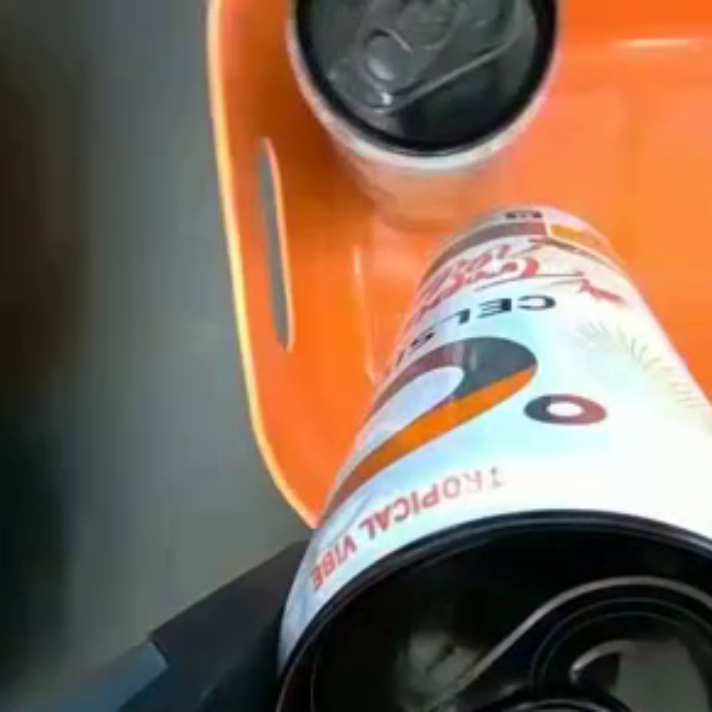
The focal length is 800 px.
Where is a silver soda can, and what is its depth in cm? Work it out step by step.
Position in the image: (422, 72)
Edge pixels: (316, 112), (534, 112)
Size in the image = 534 - 316 = 218 px
True size: about 4.4 cm
Distance from the camera = focal length * true size / size in the image = 800 * 4.4 / 218 = 16.1 cm
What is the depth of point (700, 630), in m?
0.07
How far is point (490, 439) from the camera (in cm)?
8.1
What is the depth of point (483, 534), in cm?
7.1
